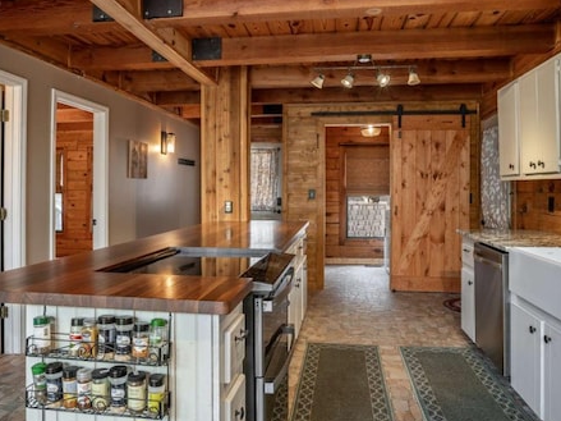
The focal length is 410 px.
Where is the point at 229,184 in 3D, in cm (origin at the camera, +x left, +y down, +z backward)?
(52, -26, -413)

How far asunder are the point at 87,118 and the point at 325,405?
517 centimetres

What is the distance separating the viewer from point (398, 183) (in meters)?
5.12

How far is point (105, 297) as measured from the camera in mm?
1213

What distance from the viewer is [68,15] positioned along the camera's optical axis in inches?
109

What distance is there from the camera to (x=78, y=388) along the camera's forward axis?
1306 millimetres

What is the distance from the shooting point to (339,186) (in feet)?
23.8

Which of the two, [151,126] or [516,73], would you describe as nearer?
[516,73]

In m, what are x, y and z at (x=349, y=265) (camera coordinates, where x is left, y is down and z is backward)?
(-1.16, 0.92, -6.98)

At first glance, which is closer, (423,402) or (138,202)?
(423,402)

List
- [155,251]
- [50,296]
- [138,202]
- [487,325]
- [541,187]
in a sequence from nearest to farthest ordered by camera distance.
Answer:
[50,296], [155,251], [487,325], [541,187], [138,202]

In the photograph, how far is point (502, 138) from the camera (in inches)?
138

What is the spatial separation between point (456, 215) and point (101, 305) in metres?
4.71

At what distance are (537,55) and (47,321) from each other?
413cm

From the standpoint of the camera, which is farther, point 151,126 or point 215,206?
point 151,126

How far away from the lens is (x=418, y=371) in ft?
9.45

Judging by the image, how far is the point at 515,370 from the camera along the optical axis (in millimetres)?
2490

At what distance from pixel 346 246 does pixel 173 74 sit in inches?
168

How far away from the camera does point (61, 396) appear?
4.34 ft

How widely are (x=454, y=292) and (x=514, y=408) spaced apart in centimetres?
277

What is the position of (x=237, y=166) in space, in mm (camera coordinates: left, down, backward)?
(437, -442, -4098)

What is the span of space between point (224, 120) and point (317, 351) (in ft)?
7.69

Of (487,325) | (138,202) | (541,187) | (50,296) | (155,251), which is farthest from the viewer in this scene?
(138,202)
